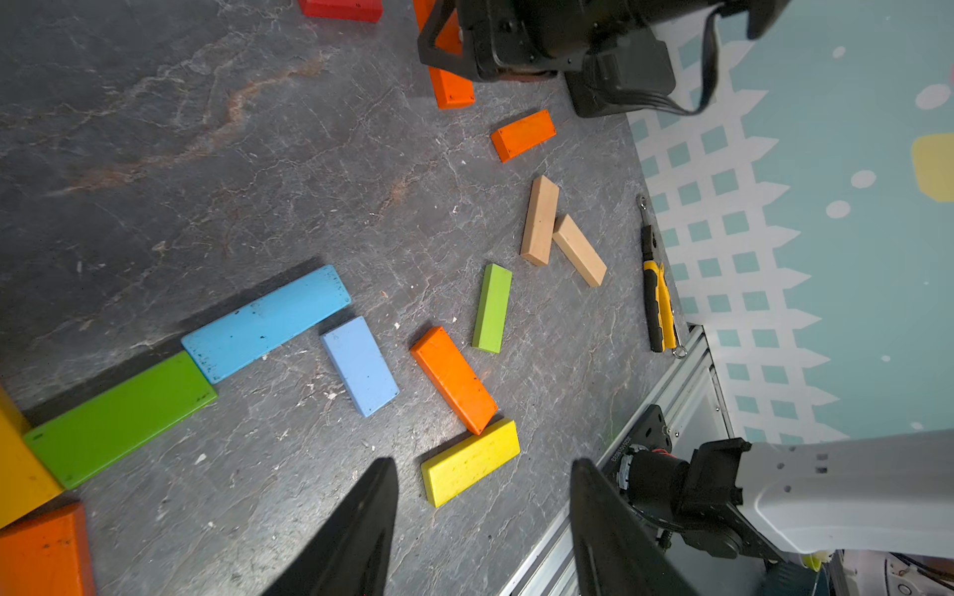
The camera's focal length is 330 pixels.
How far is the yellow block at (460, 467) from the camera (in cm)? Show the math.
Physical size ≈ 9.0 cm
Opposite edges: (425, 488), (517, 435)
Size in the image = √((517 - 425)² + (488 - 435)²) = 106 px
Distance = focal length · physical size / size in the image = 330 · 9.0 / 106 = 28.0 cm
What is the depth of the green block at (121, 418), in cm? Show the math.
Physical size ≈ 2.9 cm
Opposite edges: (104, 392), (139, 446)
Size in the image = √((139 - 104)² + (446 - 392)²) = 64 px
Distance = focal length · physical size / size in the image = 330 · 2.9 / 64 = 15.0 cm
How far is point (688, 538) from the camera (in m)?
0.33
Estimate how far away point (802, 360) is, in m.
0.50
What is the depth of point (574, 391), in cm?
37.3
